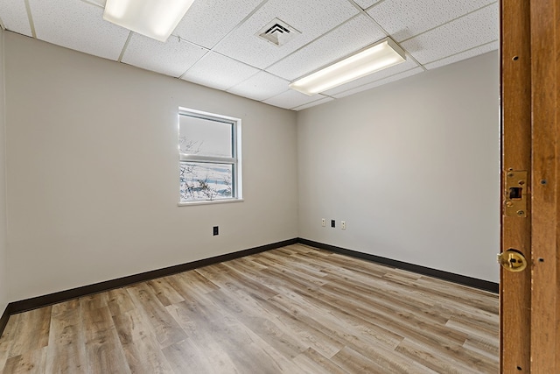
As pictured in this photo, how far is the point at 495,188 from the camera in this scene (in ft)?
7.94

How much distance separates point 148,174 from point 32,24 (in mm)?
1500

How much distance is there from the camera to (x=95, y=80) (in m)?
2.49

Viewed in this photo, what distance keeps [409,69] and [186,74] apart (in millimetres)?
2545

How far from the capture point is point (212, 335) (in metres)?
1.82

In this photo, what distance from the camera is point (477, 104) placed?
2.51 metres

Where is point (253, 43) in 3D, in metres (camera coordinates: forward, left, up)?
(2.28, 0.24, 1.31)

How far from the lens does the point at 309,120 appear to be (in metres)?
4.21

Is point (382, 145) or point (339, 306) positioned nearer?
point (339, 306)

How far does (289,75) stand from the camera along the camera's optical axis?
9.69 ft

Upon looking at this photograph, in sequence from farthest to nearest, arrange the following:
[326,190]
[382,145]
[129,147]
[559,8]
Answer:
[326,190], [382,145], [129,147], [559,8]

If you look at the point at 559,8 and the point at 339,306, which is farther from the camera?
the point at 339,306

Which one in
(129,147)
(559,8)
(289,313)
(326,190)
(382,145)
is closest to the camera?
(559,8)

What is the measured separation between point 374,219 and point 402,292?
1.11 metres

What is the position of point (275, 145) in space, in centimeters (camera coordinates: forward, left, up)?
(412, 8, 68)

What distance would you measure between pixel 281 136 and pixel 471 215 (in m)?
2.79

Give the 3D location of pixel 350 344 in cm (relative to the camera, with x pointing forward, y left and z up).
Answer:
(170, -48, -107)

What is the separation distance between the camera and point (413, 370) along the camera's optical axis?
4.79ft

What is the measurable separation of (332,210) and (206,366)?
2.78 m

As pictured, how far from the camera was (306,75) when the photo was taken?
9.66ft

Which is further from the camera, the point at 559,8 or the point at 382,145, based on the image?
the point at 382,145

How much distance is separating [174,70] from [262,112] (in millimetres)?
1462

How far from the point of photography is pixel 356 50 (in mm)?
2404
